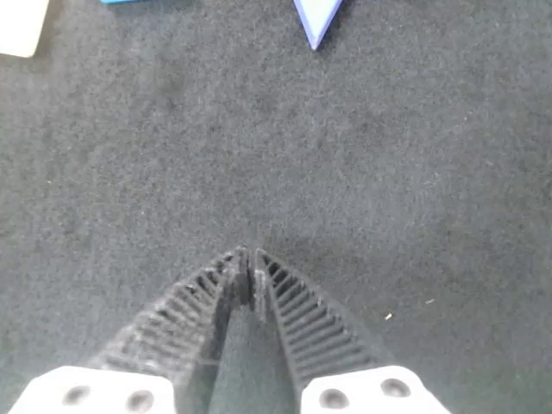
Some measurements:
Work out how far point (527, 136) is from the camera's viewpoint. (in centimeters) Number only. 15.7
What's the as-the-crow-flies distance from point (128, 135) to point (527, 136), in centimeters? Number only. 15.9
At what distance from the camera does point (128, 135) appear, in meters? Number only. 0.153
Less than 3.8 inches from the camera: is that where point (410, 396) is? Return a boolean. True
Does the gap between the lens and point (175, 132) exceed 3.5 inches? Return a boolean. True
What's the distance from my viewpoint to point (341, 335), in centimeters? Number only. 9.1
